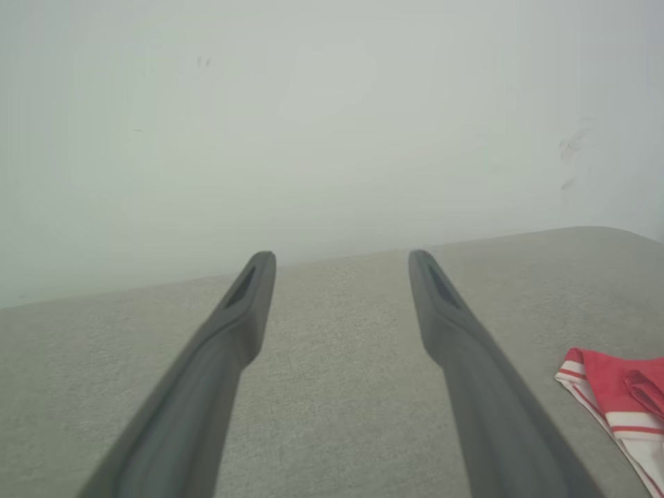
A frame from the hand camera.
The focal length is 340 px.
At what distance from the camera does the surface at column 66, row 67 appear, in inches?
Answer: 18.2in.
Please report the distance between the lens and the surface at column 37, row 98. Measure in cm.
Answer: 47.1cm.
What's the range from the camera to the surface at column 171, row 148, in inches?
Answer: 21.2in.
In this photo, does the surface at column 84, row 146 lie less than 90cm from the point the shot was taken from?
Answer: Yes.
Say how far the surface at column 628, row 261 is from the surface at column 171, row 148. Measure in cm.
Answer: 70.0cm.
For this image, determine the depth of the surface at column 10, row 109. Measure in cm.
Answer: 47.0cm.
